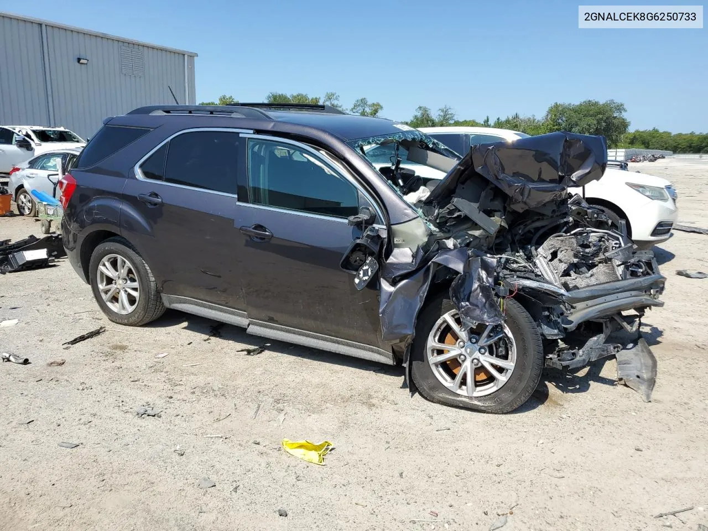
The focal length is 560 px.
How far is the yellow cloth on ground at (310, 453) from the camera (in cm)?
337.1
